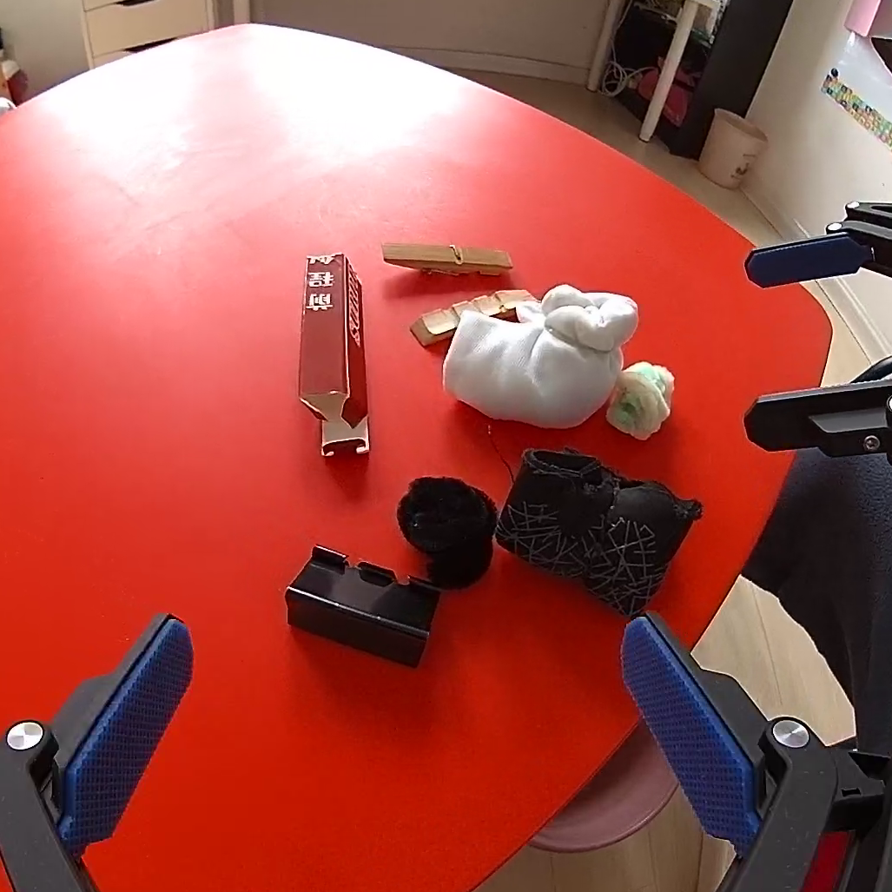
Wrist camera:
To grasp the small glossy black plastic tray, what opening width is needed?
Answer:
25 millimeters
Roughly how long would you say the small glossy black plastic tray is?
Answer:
39 millimeters
